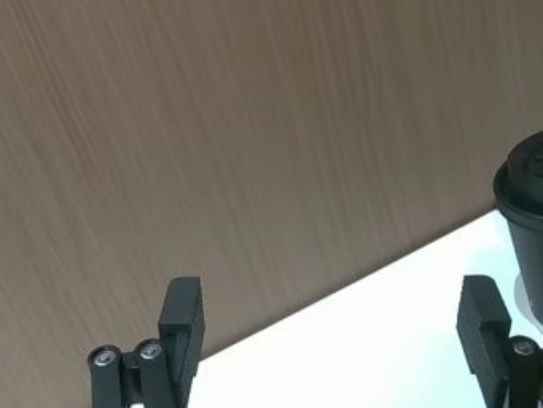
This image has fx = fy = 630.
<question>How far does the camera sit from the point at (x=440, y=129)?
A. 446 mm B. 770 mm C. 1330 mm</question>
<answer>A. 446 mm</answer>
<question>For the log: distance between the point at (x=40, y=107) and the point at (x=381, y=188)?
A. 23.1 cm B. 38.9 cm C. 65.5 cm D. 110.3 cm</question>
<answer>A. 23.1 cm</answer>
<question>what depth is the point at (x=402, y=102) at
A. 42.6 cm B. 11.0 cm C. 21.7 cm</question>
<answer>A. 42.6 cm</answer>
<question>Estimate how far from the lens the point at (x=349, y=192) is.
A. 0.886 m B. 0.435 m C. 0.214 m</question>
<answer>B. 0.435 m</answer>
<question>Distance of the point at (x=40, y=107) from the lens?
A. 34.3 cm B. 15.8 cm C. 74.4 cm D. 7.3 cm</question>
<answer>A. 34.3 cm</answer>
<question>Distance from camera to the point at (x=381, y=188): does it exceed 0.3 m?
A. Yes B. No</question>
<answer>A. Yes</answer>
